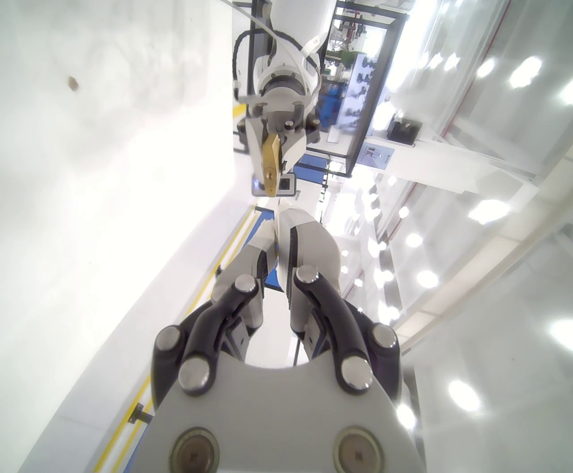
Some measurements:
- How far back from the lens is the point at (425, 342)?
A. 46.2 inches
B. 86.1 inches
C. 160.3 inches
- C. 160.3 inches
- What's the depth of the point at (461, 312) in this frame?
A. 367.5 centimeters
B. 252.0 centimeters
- A. 367.5 centimeters
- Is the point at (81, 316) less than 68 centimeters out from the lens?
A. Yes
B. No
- A. Yes
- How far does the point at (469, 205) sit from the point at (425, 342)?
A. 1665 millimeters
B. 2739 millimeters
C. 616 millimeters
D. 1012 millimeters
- B. 2739 millimeters
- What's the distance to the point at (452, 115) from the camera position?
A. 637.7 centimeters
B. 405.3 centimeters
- B. 405.3 centimeters
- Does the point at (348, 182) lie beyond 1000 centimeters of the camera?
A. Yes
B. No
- B. No
